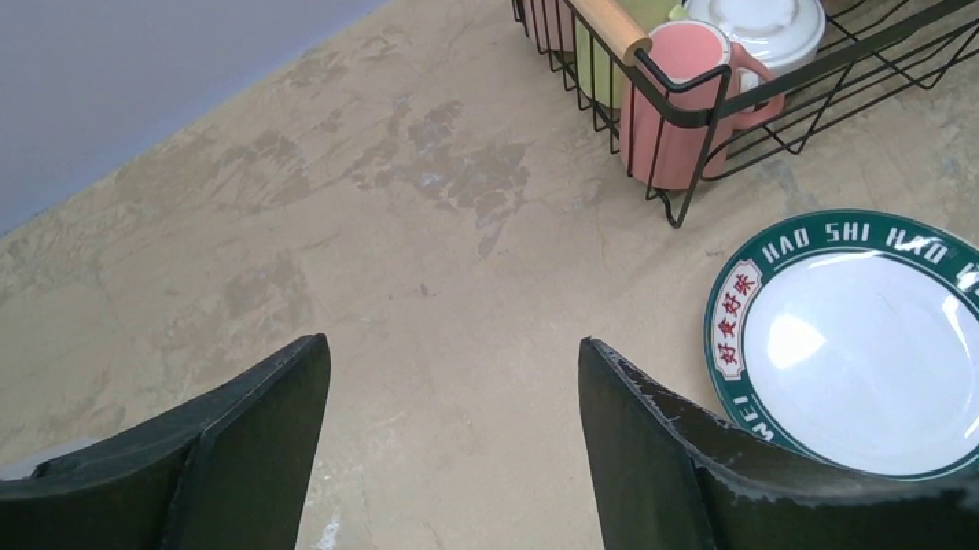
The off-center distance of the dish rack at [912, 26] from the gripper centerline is 10.2 inches to the right.
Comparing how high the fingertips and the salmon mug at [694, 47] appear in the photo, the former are lower.
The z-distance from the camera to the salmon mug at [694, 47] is 15.0 inches.
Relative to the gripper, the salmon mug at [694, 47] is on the right.
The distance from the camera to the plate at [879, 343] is 15.2 inches.
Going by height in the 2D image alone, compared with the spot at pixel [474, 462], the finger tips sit higher.
